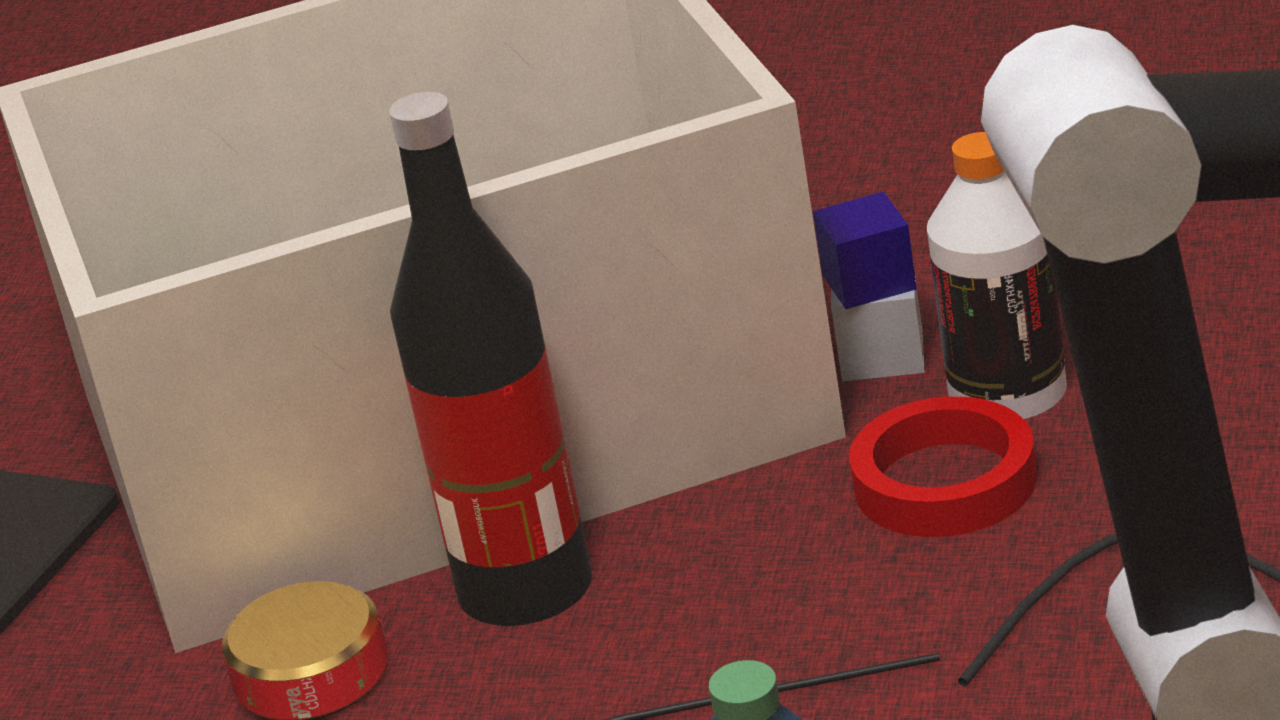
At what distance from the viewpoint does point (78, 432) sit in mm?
1961

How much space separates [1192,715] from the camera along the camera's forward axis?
1281mm

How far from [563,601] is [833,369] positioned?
21.1 cm

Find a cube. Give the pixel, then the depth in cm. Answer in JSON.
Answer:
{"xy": [865, 250], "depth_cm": 182.4}

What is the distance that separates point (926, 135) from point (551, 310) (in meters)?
0.472

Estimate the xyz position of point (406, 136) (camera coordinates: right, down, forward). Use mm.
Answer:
(-117, -112, 1587)

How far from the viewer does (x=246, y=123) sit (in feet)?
6.326

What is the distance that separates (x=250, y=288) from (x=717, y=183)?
0.259 meters

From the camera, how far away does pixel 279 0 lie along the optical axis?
2.455m

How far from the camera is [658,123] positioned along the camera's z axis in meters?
1.984

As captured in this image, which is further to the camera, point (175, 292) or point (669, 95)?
point (669, 95)

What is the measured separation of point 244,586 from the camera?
1742 millimetres

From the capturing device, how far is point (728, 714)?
139.7 cm

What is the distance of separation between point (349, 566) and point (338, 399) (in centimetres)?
10.7

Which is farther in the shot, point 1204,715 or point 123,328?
point 123,328

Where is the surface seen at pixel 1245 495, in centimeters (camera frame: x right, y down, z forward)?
(32.8, 7.3, 171.3)

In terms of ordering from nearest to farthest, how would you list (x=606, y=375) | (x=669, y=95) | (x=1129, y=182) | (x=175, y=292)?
1. (x=1129, y=182)
2. (x=175, y=292)
3. (x=606, y=375)
4. (x=669, y=95)

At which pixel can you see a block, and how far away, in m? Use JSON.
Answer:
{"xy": [879, 337], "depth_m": 1.854}

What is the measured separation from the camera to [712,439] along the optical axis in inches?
70.61
